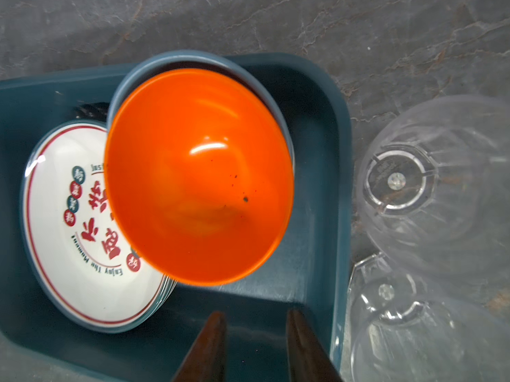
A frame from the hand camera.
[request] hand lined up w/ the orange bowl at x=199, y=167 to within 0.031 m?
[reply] nope
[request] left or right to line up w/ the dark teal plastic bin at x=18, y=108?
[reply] left
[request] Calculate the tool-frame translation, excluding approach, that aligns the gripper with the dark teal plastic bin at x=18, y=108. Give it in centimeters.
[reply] 23.2 cm to the left, 5.3 cm up
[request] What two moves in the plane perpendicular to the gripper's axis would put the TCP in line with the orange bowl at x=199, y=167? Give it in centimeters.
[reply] 3.5 cm to the left, 3.1 cm up
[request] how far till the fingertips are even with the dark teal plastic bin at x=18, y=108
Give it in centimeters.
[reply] 18.1 cm
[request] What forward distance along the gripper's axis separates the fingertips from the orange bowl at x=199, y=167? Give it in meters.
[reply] 0.084 m
